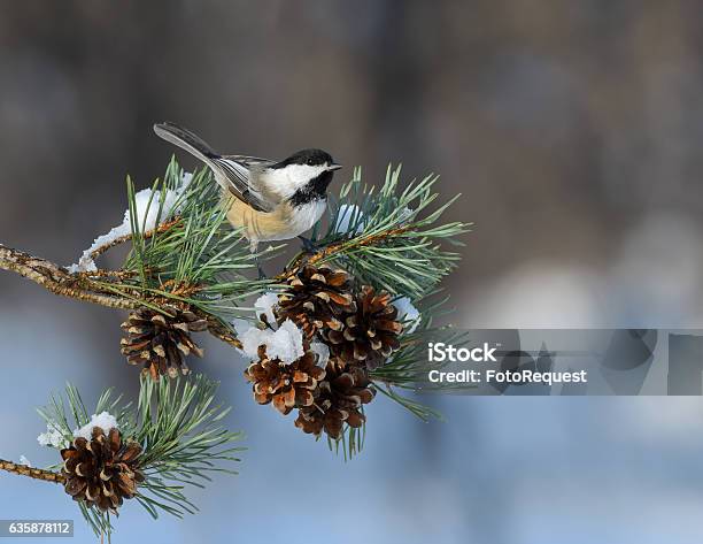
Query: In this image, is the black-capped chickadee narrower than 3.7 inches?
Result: yes
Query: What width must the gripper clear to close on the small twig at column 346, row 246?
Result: ~0.2 inches
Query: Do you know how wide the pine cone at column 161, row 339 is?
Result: ~1.8 inches
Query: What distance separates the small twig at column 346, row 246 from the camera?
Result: ~27.5 inches
